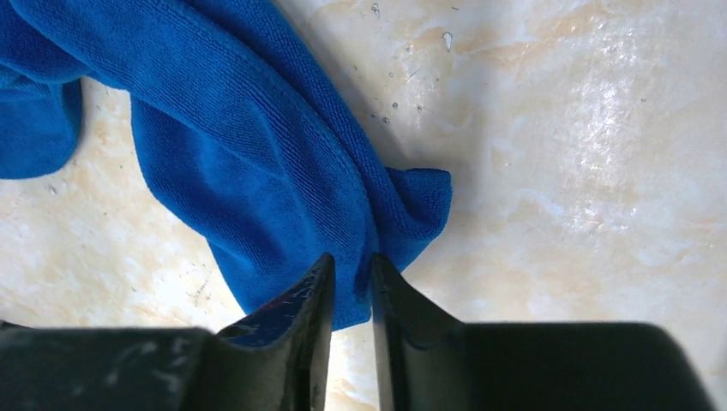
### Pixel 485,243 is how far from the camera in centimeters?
16.7 cm

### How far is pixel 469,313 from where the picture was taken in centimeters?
18.6 cm

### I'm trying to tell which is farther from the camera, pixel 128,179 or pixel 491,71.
pixel 128,179

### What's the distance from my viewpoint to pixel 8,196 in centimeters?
28.7 cm

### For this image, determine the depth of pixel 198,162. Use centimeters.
18.4 cm

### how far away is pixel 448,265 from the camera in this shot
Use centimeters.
17.8 cm

